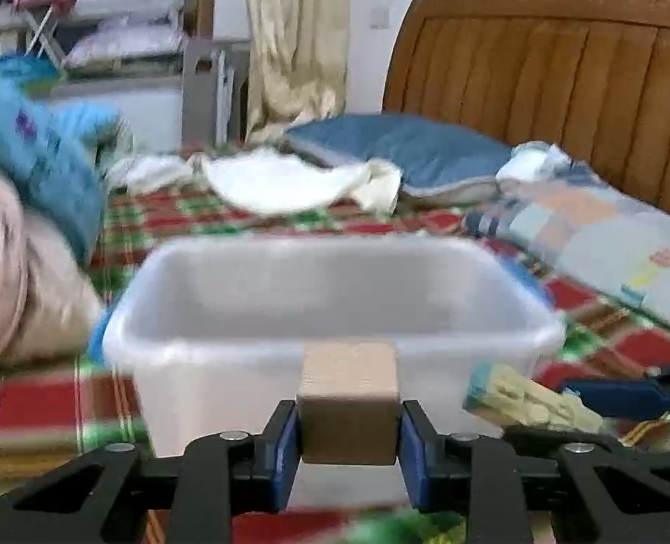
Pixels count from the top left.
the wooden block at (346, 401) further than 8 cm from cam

Yes.

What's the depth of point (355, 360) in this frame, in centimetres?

Roughly 14.5 cm.

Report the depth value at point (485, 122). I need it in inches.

Roughly 51.7 in.

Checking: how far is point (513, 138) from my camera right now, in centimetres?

Roughly 122.8 cm.

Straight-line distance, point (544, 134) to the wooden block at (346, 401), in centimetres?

Roughly 118.4 cm.

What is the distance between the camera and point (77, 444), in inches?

Roughly 14.1 in.

